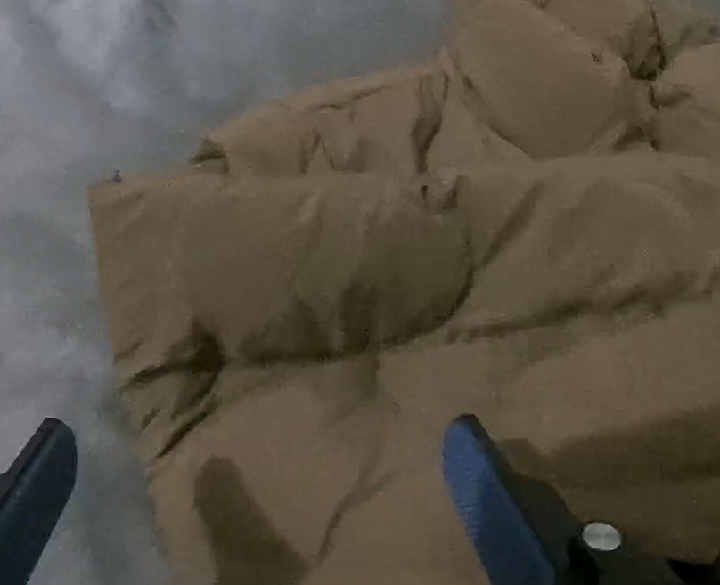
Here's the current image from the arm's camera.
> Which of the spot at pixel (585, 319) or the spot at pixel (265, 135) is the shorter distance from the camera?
The spot at pixel (585, 319), by the look of it.
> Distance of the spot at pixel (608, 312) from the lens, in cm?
Somewhere near 16.7 cm.
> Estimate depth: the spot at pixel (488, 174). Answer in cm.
It's about 17.1 cm away.
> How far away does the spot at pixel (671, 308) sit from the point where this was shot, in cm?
Roughly 16.5 cm.
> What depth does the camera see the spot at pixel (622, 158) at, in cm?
The depth is 18.2 cm.
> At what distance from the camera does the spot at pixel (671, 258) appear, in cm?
Somewhere near 16.7 cm.
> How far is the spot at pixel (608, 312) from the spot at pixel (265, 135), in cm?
approx 14.0 cm
